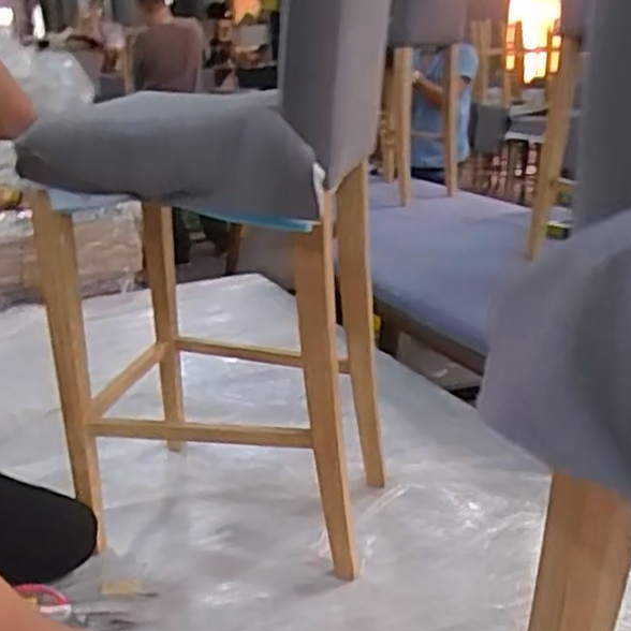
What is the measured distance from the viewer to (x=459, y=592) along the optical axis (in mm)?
1172

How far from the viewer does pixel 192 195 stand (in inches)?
41.03

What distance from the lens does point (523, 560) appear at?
1.223 meters

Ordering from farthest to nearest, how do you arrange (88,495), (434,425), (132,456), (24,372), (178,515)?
(24,372) > (434,425) > (132,456) > (178,515) > (88,495)

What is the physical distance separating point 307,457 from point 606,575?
3.198 ft

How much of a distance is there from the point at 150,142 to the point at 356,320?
50.9 cm

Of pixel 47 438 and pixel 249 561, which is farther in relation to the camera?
pixel 47 438

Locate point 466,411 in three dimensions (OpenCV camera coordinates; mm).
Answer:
(325, 210, 1734)

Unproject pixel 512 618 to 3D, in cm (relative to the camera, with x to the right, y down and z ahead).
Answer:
(27.6, 42.7, 110.9)

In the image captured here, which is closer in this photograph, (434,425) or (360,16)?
(360,16)

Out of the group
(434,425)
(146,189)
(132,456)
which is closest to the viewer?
(146,189)

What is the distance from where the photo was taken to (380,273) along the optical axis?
2.314 m

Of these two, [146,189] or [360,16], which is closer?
[146,189]

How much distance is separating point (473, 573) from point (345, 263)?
0.538 m

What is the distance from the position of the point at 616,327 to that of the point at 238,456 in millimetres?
1247

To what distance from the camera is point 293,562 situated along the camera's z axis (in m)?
1.231

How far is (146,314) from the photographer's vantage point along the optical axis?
232.7 centimetres

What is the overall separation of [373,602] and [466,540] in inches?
9.07

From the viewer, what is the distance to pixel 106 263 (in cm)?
257.4

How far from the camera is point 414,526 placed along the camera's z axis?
1.331 m

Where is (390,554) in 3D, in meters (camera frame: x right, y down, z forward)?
(0.120, 0.386, 1.268)

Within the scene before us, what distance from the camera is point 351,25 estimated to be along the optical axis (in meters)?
1.331

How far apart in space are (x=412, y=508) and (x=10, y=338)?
139.6 centimetres
